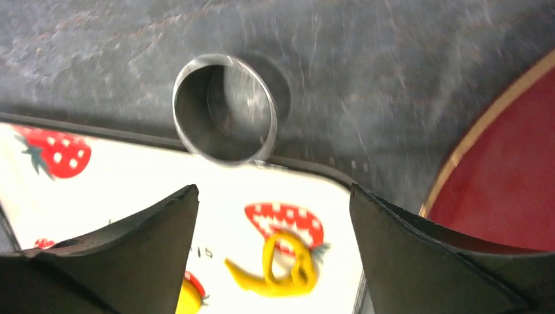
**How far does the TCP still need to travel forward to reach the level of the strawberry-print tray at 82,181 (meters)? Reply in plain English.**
The approach-axis offset between the TCP and the strawberry-print tray at 82,181 is 0.059 m.

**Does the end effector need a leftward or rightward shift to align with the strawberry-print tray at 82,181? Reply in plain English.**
Horizontally, the strawberry-print tray at 82,181 is offset from the gripper to the left.

